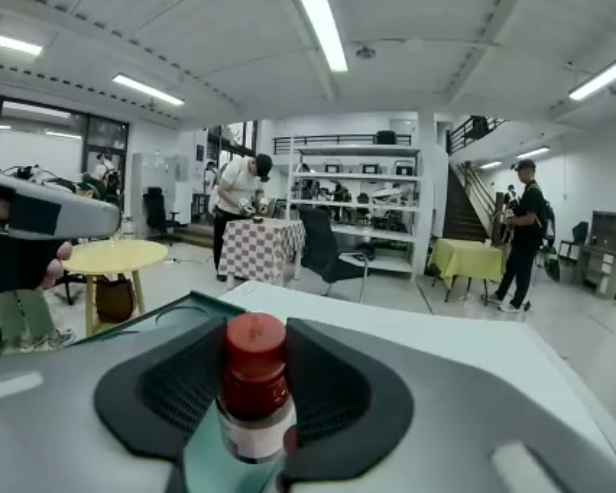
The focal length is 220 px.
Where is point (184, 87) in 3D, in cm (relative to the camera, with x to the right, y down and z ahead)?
(-197.4, -267.2, 269.2)

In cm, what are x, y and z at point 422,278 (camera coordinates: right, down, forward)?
(171.0, 49.0, 322.7)

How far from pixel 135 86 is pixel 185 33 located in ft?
3.557

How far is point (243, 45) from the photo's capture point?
1873 mm

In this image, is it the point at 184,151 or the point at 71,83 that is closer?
the point at 71,83

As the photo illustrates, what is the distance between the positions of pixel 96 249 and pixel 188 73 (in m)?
2.986

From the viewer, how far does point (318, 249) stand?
197.9 centimetres

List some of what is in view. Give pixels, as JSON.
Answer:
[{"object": "bottle", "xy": [256, 411]}]

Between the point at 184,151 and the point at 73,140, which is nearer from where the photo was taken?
the point at 73,140

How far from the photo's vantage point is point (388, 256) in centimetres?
359.5

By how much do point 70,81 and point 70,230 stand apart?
470.7cm

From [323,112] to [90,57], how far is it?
3804mm

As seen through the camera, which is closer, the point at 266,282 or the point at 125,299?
the point at 125,299

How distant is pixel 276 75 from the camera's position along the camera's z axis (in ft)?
8.685

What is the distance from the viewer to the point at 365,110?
3.356m

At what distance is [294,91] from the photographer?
10.472ft

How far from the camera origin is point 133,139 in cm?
335.5

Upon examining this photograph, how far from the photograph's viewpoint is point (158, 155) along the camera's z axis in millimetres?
3645
